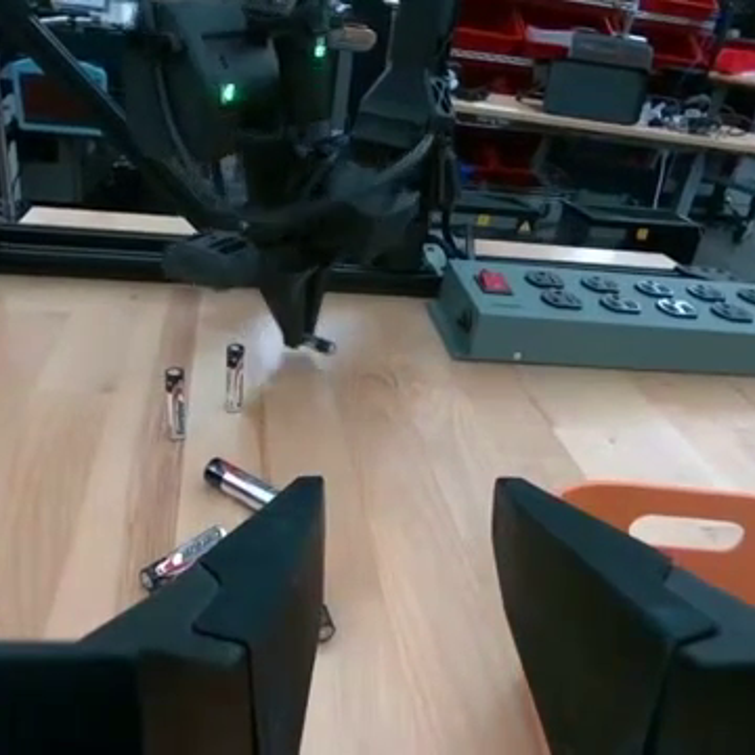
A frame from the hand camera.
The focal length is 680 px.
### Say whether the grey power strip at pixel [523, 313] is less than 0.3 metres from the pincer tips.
No.

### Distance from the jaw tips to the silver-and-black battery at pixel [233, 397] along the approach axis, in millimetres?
289 millimetres.

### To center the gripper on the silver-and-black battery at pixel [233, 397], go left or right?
Left.

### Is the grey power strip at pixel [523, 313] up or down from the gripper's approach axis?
Down.

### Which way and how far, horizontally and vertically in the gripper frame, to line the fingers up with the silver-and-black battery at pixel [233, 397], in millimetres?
Left: 81 millimetres / down: 99 millimetres.

